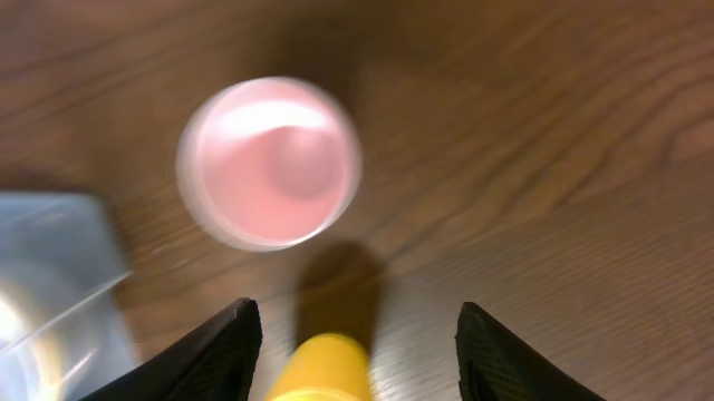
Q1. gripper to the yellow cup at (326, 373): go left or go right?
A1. Left.

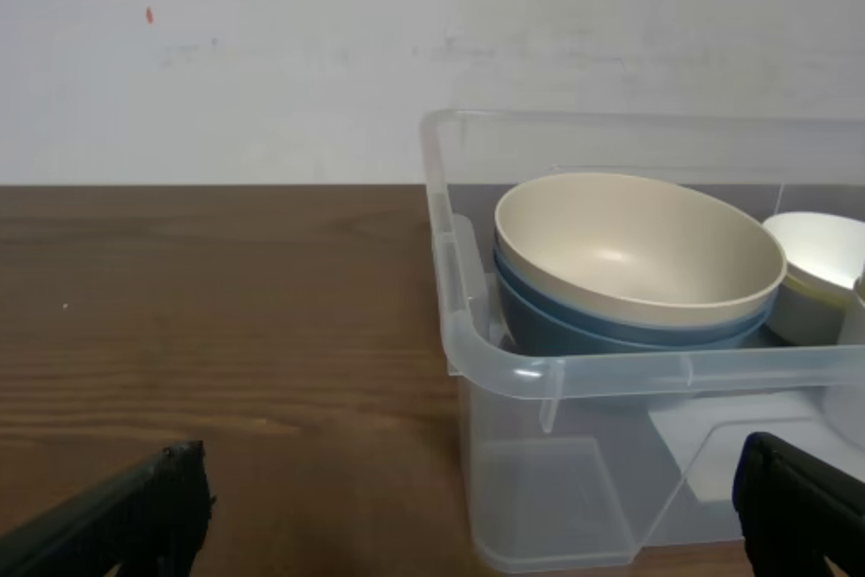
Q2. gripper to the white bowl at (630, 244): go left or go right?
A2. Right.

